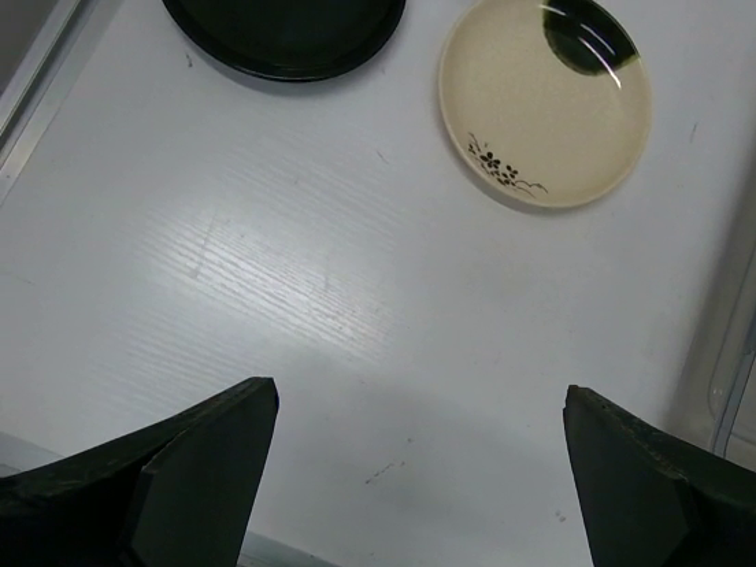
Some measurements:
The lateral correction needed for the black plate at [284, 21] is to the left.
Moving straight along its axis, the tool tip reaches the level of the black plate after 27.3 cm.
